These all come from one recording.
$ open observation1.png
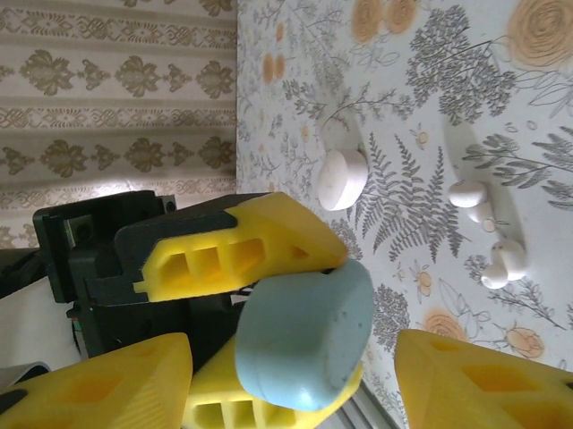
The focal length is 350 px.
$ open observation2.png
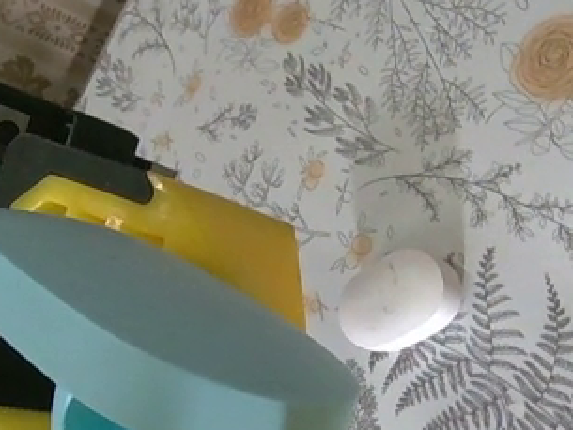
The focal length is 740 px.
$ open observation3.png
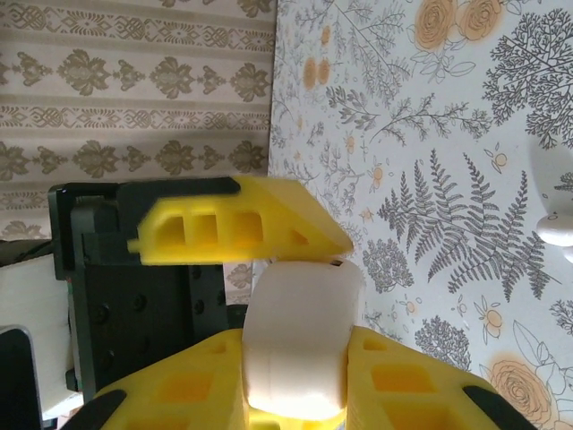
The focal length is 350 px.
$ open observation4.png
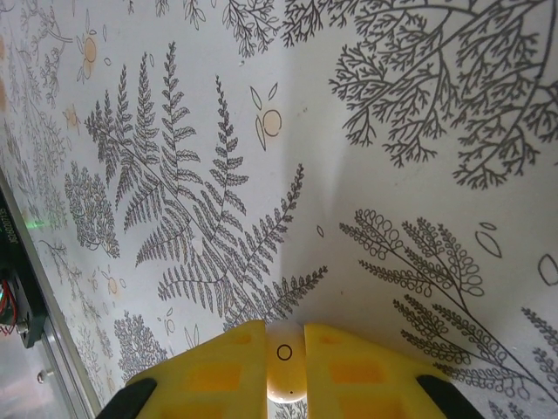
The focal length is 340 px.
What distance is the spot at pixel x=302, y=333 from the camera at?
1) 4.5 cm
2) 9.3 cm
2
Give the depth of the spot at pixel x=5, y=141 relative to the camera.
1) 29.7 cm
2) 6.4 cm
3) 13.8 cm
1
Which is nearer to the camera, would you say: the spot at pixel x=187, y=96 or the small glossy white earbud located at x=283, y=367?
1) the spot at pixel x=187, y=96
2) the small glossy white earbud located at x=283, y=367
2
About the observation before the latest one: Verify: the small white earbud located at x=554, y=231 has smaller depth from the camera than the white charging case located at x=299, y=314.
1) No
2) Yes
1
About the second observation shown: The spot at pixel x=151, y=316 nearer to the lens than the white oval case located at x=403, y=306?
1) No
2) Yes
2
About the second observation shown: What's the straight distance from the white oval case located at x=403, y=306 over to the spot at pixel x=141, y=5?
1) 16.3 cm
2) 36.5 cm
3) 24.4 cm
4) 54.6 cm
2
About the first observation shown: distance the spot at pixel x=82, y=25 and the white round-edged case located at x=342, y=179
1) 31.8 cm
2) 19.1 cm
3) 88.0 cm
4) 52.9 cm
4
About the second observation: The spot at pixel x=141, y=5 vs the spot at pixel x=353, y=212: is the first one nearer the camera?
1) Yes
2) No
2
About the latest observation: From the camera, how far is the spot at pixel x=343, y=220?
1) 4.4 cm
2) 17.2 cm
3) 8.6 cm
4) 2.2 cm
3
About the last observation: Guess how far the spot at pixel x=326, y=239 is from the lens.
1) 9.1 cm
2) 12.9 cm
1
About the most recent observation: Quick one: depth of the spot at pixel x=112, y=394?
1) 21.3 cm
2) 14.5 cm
1
